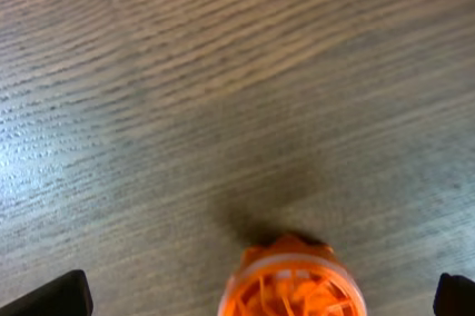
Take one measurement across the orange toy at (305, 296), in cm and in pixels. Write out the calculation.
True size ≈ 4.7 cm
Edges: (224, 296), (362, 296)
Size in pixels = 362 - 224 = 138 px
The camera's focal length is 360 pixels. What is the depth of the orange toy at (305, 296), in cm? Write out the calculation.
Depth = focal length × true size / size in pixels = 360 × 4.7 / 138 = 12.3 cm
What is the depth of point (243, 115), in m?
0.13
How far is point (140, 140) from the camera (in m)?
0.13
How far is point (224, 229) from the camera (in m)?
0.14
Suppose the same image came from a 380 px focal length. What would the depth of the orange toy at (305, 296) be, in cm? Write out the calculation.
Depth = focal length × true size / size in pixels = 380 × 4.7 / 138 = 12.9 cm
